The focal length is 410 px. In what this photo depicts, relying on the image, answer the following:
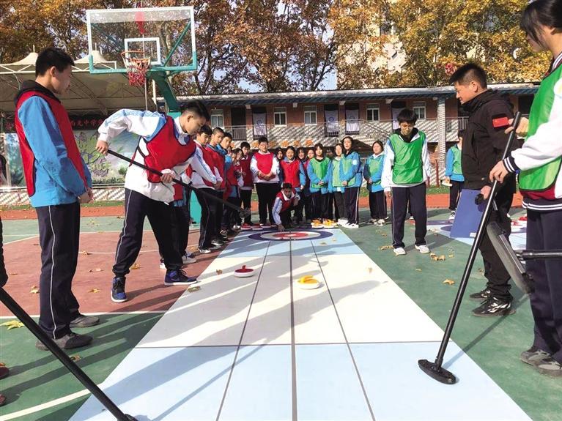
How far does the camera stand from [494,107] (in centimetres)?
331

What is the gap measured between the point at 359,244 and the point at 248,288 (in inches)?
113

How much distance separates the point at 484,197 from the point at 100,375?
110 inches

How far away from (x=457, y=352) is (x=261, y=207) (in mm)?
6744

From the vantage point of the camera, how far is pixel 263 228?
29.4 feet

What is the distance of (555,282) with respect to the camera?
7.53ft

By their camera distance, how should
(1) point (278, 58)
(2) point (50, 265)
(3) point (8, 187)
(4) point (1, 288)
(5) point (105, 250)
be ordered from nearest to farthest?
(4) point (1, 288), (2) point (50, 265), (5) point (105, 250), (3) point (8, 187), (1) point (278, 58)

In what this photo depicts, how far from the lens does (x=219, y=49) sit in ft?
83.9

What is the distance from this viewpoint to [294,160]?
9.51 m

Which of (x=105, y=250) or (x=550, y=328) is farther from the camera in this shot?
(x=105, y=250)

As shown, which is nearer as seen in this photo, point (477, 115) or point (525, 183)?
point (525, 183)

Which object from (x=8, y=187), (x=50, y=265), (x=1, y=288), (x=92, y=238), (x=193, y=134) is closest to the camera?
(x=1, y=288)

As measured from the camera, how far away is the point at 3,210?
16.7m

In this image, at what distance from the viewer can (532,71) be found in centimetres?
2319

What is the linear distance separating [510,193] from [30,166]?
3.68 metres

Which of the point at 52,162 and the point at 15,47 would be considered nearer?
the point at 52,162

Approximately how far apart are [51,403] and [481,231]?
8.24 ft

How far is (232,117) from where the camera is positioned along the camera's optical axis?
2663cm

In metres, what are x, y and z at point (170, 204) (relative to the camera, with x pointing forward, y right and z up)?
(4.51, -1.21, 0.06)

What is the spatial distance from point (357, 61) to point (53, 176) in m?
27.6

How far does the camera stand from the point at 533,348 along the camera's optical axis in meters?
2.55

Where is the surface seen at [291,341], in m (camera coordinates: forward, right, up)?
(2.87, 0.08, -0.91)

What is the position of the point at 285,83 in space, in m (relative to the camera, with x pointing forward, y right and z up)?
(28.25, 0.30, 8.70)
